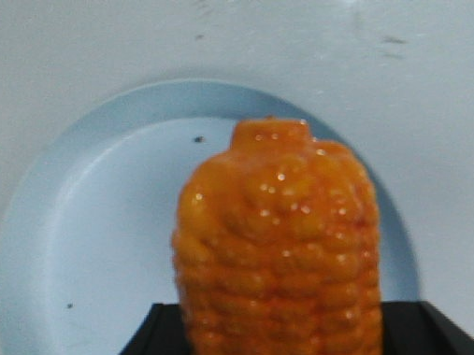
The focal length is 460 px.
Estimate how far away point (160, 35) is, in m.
0.215
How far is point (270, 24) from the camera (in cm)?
21.0
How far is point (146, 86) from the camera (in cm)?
20.3
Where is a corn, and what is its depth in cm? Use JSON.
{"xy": [274, 238], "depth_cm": 8.4}
